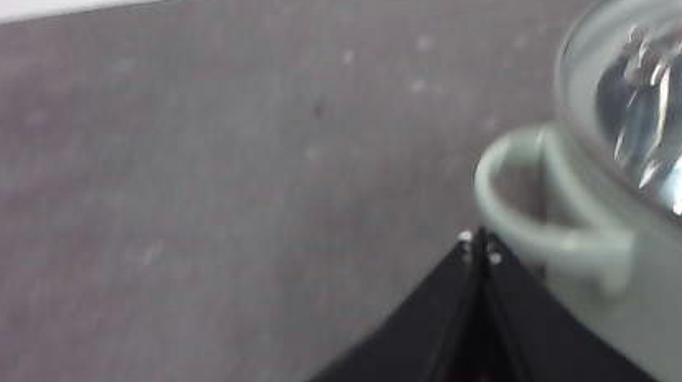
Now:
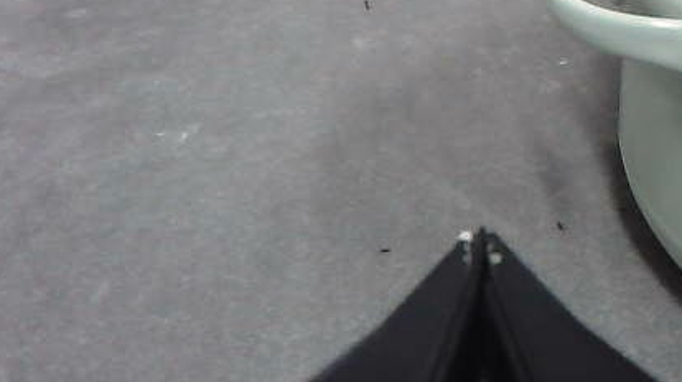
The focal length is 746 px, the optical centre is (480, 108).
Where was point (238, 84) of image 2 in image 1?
[197, 198]
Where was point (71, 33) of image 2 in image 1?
[31, 139]
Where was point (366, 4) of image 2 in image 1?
[317, 109]
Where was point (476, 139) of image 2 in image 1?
[420, 259]
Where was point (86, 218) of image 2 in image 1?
[60, 346]
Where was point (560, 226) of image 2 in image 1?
hidden
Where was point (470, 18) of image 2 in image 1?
[414, 128]
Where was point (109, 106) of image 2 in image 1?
[74, 222]
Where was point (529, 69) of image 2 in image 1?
[468, 185]
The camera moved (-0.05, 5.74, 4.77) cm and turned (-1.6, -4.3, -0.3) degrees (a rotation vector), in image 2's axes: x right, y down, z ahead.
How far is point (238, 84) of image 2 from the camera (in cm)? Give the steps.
Match in image 1: (197, 198)
Lens distortion: small
Corrected for the turn = (197, 198) rotated by (1.6, 4.3, 0.3) degrees = (260, 174)
Shift in y = 174 - 84 = 90 px
Pixels from centre = 174 - 108 = 66 px
Depth = (focal length * move down - pixels from centre * move ahead) / shift = (746 * 5.74 - 66 * 4.77) / 90 = (4282.04 - 314.82) / 90 = 3967.22 / 90 = 44.1 cm
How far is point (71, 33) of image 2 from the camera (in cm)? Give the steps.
Match in image 1: (31, 139)
Lens distortion: small
Corrected for the turn = (31, 139) rotated by (1.6, 4.3, 0.3) degrees = (104, 115)
Shift in y = 115 - 33 = 82 px
Pixels from centre = 115 - 108 = 7 px
Depth = (focal length * move down - pixels from centre * move ahead) / shift = (746 * 5.74 - 7 * 4.77) / 82 = (4282.04 - 33.39) / 82 = 4248.65 / 82 = 51.8 cm
